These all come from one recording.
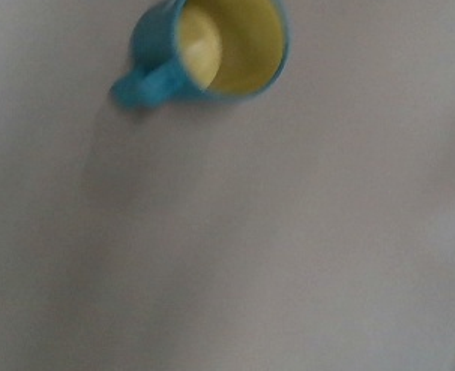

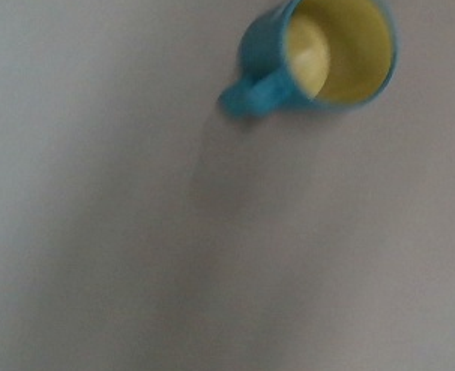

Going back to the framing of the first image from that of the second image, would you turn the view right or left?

Right.

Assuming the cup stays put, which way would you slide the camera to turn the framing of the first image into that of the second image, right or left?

Left.

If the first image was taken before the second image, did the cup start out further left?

Yes.

